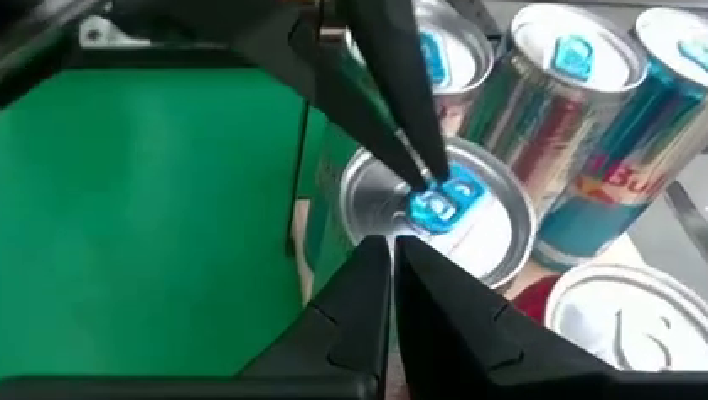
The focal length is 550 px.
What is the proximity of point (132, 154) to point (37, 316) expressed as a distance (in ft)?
0.38

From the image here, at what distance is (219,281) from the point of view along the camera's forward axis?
312mm

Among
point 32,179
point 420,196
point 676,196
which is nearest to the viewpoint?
point 420,196

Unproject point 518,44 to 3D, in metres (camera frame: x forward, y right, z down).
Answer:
(0.190, 0.058, -0.055)

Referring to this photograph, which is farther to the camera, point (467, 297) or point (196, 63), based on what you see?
point (196, 63)

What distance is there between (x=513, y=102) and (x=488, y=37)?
0.089 ft

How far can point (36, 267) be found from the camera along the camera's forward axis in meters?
0.30

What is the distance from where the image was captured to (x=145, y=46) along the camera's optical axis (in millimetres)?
392

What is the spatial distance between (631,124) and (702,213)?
1616 millimetres

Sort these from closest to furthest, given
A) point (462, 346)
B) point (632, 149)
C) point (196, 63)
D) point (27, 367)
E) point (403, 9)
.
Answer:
point (462, 346) < point (403, 9) < point (632, 149) < point (27, 367) < point (196, 63)

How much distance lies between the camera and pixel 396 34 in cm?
12.0

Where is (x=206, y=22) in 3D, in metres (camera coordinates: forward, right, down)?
(0.108, -0.030, -0.036)

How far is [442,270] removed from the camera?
89 millimetres

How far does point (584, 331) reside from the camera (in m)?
0.14

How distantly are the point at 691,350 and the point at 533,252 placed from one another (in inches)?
5.98

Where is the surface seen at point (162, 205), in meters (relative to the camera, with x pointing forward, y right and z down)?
(0.334, -0.117, 0.003)

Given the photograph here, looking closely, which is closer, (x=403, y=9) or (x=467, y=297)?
(x=467, y=297)

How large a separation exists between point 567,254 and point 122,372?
0.23m

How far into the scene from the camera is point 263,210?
13.61 inches

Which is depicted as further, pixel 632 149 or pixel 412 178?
pixel 632 149

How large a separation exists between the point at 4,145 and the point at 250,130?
0.508 ft

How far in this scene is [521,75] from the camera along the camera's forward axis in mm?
190

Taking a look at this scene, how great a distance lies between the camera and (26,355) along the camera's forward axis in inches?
10.63
